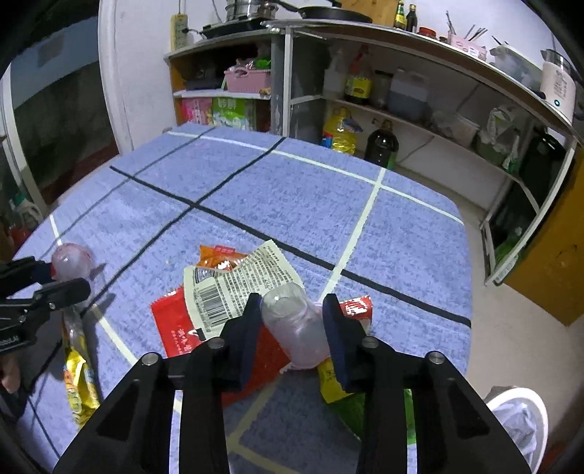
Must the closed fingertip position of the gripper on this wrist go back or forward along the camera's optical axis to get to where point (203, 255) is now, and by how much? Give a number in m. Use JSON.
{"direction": "forward", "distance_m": 0.044}

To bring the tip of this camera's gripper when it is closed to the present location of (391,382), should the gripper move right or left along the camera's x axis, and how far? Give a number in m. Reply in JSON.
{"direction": "right", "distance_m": 0.030}

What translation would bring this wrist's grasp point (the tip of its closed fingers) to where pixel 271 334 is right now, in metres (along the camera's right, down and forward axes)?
(-0.012, 0.015, -0.008)

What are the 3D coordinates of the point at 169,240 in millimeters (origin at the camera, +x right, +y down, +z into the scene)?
(-115, -4, 192)

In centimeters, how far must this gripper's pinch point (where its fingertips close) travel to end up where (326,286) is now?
4.9

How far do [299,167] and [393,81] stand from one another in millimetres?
762

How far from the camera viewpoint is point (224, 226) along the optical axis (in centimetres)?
20.7

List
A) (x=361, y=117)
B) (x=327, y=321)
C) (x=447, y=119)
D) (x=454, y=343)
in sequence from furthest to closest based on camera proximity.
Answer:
(x=361, y=117)
(x=447, y=119)
(x=454, y=343)
(x=327, y=321)

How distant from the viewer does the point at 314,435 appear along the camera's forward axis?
9.7cm

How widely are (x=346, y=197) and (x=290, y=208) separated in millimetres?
68

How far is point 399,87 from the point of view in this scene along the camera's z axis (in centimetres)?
64.7

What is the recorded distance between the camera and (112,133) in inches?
34.93

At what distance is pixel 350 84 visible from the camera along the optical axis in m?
0.74

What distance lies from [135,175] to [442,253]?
1.381 ft

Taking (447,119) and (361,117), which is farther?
(361,117)

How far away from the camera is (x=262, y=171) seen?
0.907 feet

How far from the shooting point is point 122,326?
5.18 inches

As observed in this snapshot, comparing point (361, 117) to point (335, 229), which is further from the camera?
point (361, 117)

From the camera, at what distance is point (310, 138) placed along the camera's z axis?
1.00 metres

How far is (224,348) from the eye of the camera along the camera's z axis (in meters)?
0.07

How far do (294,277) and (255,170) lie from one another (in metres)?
0.18

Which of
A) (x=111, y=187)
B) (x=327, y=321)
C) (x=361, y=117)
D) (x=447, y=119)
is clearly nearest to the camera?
(x=327, y=321)

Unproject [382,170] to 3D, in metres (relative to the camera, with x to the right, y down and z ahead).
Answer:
(0.131, -0.106, 0.291)

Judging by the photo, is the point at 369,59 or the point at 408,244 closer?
the point at 408,244

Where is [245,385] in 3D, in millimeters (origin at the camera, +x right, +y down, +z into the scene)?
(-16, 49, 66)

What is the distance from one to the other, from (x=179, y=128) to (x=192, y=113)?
2.599ft

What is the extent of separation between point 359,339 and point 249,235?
14.4 cm
